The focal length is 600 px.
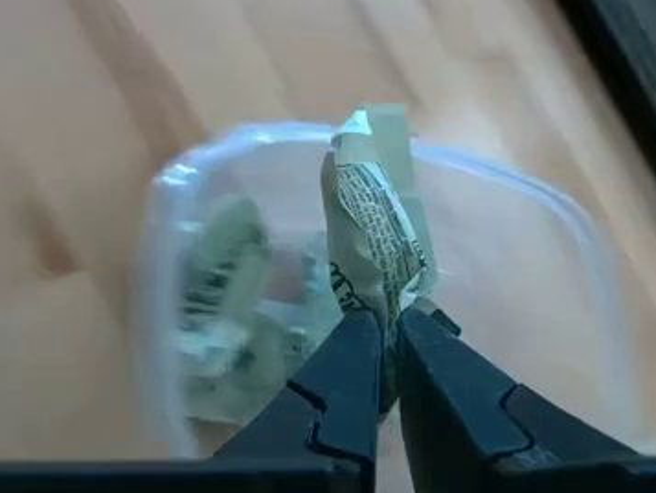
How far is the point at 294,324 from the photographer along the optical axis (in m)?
0.16

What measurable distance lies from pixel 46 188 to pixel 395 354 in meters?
0.11

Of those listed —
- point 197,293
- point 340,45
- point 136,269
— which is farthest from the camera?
point 340,45

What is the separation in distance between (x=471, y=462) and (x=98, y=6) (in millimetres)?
178

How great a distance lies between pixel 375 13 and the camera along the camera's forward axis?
0.24m

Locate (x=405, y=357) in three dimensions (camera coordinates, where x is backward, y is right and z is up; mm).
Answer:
(-94, 12, -17)

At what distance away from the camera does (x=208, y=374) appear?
0.15 meters

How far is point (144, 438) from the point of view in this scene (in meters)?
0.16

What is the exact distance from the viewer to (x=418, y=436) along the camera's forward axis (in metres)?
0.09

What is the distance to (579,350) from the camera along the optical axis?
0.24m

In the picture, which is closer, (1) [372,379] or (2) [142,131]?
(1) [372,379]

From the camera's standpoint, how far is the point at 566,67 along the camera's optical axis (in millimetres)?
296

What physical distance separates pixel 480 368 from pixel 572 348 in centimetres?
18.0

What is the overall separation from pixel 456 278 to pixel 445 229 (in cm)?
1.9

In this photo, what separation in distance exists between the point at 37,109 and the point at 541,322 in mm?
192

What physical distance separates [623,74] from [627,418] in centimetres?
17.1

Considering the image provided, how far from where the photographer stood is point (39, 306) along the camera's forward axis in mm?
155

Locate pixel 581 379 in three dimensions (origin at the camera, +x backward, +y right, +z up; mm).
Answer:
(-237, 102, -53)

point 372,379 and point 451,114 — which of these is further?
point 451,114

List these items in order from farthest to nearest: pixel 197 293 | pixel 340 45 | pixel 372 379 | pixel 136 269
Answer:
pixel 340 45 → pixel 136 269 → pixel 197 293 → pixel 372 379

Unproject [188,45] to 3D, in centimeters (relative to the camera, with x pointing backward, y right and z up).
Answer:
(-19.7, -4.6, 6.6)

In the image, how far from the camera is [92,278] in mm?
163
